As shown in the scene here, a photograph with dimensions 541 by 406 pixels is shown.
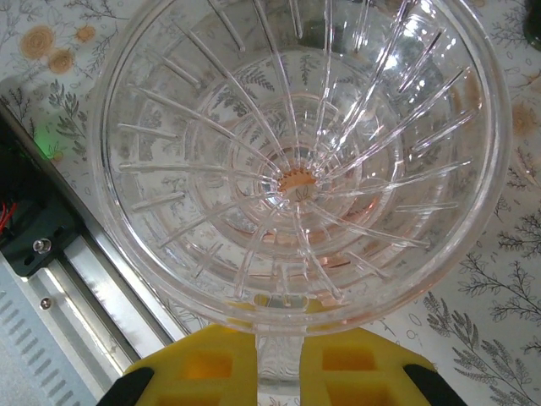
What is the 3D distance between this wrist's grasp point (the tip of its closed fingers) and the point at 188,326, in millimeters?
199

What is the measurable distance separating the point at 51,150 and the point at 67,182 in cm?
3.9

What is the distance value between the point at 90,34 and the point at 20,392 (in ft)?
1.123

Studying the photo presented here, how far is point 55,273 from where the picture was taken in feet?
0.960

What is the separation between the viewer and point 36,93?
0.335m

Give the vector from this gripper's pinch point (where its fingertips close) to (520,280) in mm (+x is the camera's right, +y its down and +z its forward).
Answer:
(183, 22, 149)

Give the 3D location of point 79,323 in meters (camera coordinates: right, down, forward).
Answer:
(-0.165, 0.103, 0.280)

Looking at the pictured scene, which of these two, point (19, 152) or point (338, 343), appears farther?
point (19, 152)

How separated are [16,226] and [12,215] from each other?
0.012m

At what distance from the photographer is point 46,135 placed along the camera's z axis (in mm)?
323

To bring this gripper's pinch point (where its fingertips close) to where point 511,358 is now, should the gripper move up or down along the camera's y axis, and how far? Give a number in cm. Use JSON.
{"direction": "down", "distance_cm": 7.5}

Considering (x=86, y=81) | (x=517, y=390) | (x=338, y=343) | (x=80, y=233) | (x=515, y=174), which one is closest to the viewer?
(x=338, y=343)

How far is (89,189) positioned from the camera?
0.305 m

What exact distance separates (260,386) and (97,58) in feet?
1.228

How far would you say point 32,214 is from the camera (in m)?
0.294

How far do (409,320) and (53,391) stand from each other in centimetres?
29.4

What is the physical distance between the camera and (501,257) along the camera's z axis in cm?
24.7

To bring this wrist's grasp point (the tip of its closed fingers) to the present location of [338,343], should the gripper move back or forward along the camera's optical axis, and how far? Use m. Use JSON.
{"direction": "back", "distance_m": 0.021}

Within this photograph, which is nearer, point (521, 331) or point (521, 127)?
point (521, 331)

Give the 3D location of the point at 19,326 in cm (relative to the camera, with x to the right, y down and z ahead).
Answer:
(-22.2, 10.9, 28.7)

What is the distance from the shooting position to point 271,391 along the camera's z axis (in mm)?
244

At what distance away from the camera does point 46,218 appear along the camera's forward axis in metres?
0.291

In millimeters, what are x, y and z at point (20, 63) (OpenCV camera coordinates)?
(-267, -148, 346)

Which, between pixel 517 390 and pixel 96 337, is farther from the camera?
pixel 96 337

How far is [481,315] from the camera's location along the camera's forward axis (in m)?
0.241

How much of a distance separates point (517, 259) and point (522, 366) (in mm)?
75

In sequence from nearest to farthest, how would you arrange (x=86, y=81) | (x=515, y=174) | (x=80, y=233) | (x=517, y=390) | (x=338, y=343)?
(x=338, y=343) < (x=517, y=390) < (x=515, y=174) < (x=80, y=233) < (x=86, y=81)
